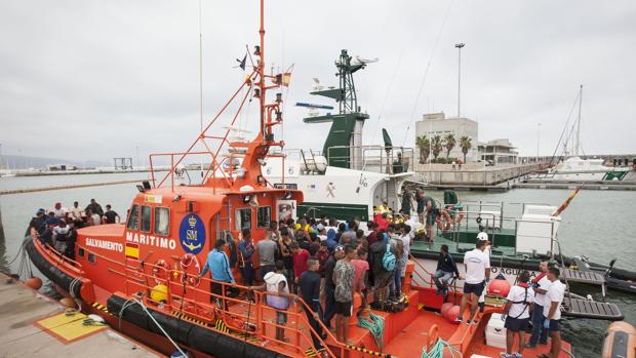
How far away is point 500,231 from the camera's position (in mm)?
10312

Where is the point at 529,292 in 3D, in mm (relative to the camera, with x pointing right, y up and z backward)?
(3180, -1709, -5195)

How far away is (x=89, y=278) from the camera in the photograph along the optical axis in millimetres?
8406

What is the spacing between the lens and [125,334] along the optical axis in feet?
22.9

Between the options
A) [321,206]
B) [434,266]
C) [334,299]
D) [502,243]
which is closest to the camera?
[334,299]

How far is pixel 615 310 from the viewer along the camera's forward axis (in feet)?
23.1

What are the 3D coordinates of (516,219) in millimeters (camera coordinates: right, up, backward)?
(4740, -955, -8266)

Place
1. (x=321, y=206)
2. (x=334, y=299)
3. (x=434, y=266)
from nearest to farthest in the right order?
(x=334, y=299), (x=434, y=266), (x=321, y=206)

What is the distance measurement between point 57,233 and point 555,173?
71391 millimetres

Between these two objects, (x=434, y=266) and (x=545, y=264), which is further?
(x=434, y=266)

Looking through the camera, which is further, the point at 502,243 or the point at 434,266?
the point at 502,243

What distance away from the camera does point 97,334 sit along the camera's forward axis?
6035 millimetres

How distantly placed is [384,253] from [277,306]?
2.08 meters

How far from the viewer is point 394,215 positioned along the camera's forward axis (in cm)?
1030

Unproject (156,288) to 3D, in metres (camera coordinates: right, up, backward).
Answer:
(-2.93, -1.99, -6.27)

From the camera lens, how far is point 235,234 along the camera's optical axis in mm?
6543

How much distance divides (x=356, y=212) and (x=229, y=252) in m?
6.41

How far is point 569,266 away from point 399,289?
7.66 m

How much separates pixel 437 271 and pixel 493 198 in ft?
125

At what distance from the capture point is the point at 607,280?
11.0 metres

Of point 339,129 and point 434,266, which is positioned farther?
point 339,129

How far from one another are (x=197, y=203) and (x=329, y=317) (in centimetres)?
304

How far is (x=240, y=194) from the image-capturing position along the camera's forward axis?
644cm
